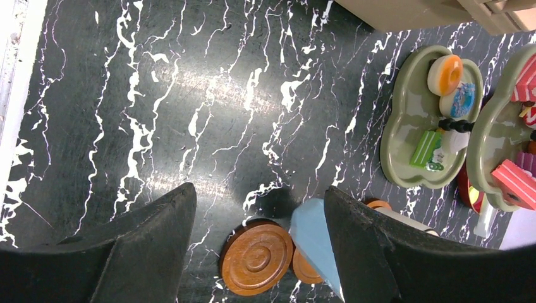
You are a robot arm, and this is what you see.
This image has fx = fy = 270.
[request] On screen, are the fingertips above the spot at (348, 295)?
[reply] yes
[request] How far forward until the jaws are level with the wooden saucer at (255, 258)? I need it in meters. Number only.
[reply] 0.051
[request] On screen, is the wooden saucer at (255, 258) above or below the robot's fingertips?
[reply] below
